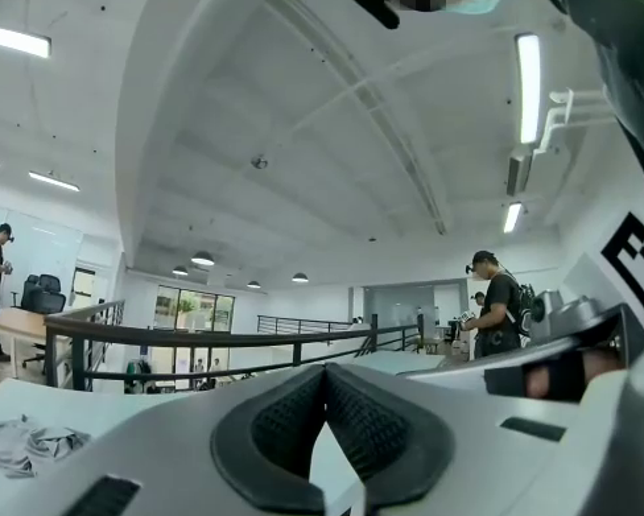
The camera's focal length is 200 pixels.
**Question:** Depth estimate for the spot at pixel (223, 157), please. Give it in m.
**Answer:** 3.06

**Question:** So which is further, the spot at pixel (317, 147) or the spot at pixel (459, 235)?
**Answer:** spot at pixel (459, 235)

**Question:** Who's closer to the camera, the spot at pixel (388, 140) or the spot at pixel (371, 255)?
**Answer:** spot at pixel (388, 140)

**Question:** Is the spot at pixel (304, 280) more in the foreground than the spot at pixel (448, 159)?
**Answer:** no

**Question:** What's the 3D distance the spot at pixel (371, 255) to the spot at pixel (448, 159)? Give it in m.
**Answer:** 3.74

